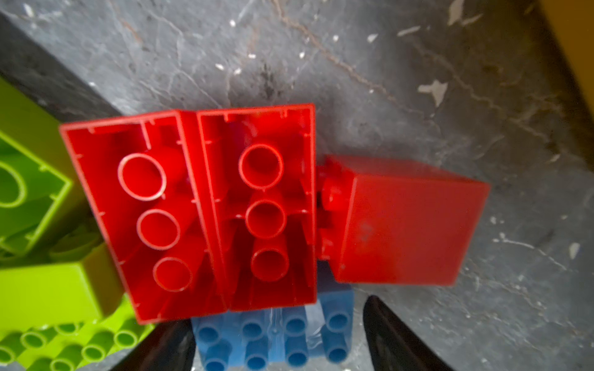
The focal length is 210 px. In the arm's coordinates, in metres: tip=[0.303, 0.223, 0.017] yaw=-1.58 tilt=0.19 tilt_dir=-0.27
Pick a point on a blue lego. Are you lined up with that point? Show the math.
Blue lego: at (252, 339)
Going straight down, the gripper lands at: (282, 304)
Offset right in the picture ≈ -0.012 m
Offset up in the picture ≈ 0.001 m
Picture right, in the arm's axes = (cos(yaw), sin(yaw)) = (cos(-1.58), sin(-1.58)) = (-0.009, -1.000)
Picture up, in the arm's axes = (-sin(yaw), cos(yaw)) = (1.000, -0.009)
Move = offset right × picture right + offset up × picture up = -0.012 × (-0.009, -1.000) + 0.001 × (1.000, -0.009) = (0.001, 0.012) m
Target = tip + move = (0.303, 0.223) + (0.001, 0.012) = (0.304, 0.235) m
Length of the move = √(0.001² + 0.012²) = 0.012 m
Lined up (within 0.02 m)? 0.012 < 0.02, so yes
